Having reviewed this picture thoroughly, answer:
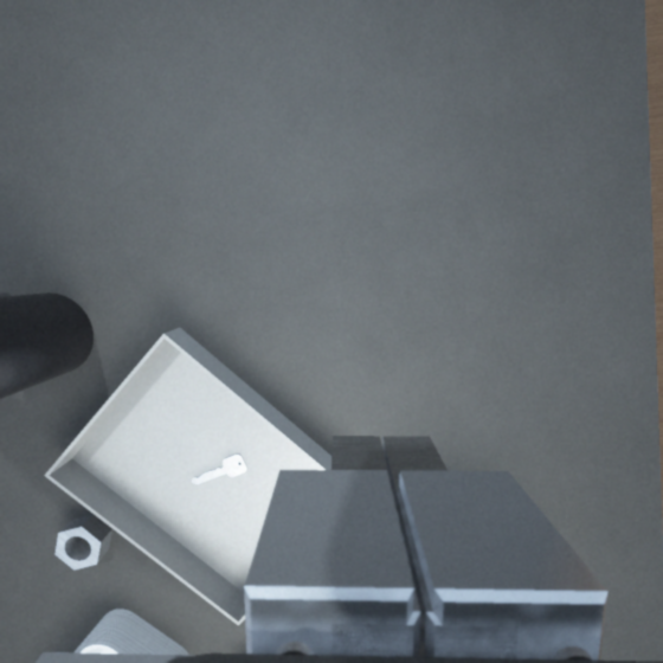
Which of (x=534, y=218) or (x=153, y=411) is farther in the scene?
(x=153, y=411)

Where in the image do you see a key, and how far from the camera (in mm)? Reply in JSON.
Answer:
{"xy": [227, 468], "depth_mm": 373}

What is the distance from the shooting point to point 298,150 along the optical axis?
33.6cm

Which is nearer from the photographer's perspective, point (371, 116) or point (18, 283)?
point (371, 116)

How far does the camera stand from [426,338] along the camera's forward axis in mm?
359

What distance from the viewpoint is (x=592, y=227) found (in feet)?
1.124

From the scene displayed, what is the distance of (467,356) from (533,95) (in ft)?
0.711

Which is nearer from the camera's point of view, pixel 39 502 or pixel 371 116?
pixel 371 116

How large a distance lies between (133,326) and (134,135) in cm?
15.7

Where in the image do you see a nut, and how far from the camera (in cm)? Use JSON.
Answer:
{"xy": [78, 548], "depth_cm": 38.6}

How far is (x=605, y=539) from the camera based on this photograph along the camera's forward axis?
1.269 feet

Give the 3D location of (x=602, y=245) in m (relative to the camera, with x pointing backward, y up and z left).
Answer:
(-0.345, 0.072, -0.227)

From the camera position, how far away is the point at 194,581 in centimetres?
36.7

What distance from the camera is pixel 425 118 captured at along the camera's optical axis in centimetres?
33.1

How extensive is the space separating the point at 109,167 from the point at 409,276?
0.265 metres

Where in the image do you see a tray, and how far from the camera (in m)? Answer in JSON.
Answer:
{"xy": [175, 446], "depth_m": 0.374}

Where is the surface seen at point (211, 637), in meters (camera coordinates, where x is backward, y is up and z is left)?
(-0.409, -0.303, 0.119)

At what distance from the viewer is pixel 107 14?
322 millimetres

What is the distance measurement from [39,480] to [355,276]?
34.8 centimetres

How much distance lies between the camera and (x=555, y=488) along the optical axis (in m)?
0.379
